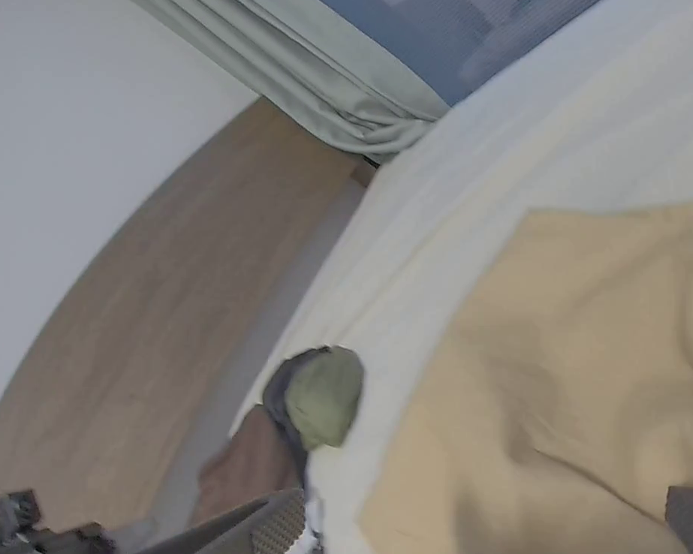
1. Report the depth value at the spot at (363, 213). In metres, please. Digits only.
1.06
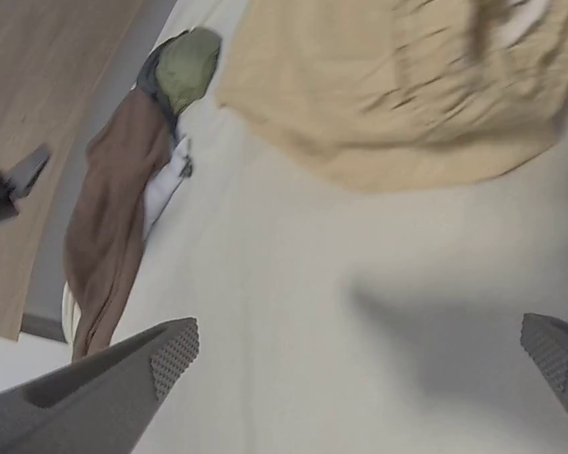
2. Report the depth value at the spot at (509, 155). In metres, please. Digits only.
0.10
